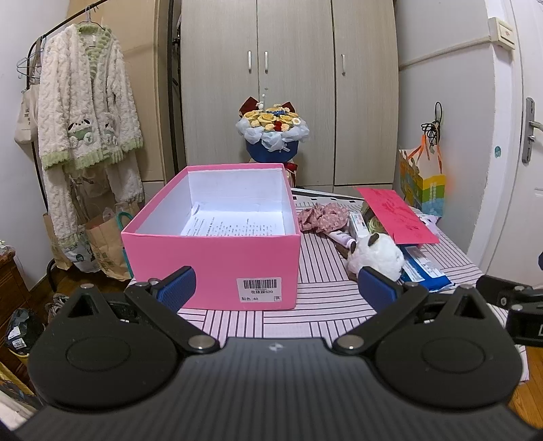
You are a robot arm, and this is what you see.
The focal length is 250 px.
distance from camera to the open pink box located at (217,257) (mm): 264
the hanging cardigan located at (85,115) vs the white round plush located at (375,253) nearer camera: white round plush
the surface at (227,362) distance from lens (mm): 52
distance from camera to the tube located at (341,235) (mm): 438
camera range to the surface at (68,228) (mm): 783
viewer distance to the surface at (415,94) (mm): 991
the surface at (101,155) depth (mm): 874
